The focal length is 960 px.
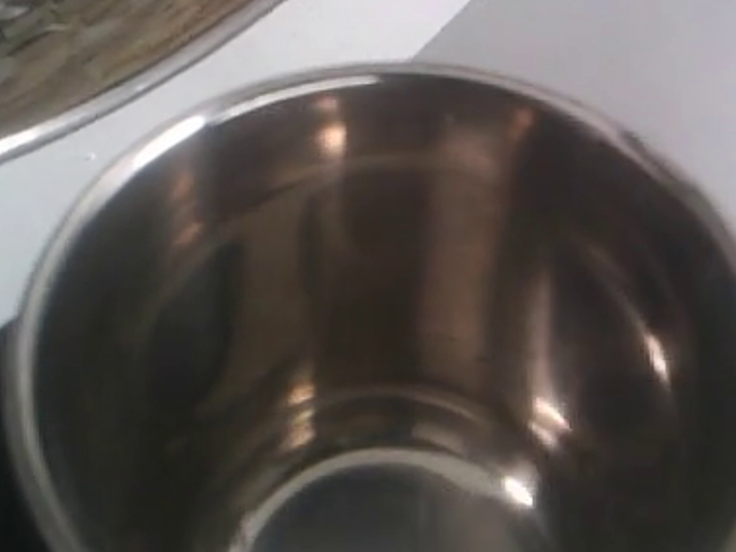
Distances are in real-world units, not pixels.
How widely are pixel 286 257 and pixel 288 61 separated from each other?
0.894 feet

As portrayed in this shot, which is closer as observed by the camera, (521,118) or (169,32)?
(521,118)

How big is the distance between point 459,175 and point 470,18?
0.363 metres

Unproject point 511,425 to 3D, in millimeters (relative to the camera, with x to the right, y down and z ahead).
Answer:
(21, 21, 141)

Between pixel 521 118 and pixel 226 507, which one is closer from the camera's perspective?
pixel 521 118

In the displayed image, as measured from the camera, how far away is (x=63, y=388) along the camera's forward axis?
4.04 inches

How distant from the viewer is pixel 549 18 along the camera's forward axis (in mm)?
931

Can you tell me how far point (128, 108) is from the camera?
1.105ft

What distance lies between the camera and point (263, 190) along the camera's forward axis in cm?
11.7

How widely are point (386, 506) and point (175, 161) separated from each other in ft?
0.207

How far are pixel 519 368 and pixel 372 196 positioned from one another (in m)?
0.033

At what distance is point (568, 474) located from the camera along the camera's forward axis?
0.446ft

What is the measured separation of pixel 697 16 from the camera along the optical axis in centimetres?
85.5

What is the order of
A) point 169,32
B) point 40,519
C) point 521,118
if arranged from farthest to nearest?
1. point 169,32
2. point 521,118
3. point 40,519

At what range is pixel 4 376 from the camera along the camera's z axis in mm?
97

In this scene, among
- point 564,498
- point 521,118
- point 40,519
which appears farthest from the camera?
point 564,498

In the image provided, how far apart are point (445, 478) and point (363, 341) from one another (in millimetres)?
24

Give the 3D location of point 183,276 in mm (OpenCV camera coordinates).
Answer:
(-22, 0, 117)

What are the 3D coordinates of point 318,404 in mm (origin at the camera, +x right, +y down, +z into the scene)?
(-7, 18, 144)

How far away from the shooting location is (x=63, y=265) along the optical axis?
98 mm

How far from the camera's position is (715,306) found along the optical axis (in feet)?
0.335

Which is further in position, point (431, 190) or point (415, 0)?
point (415, 0)

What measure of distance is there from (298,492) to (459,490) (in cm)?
2.3
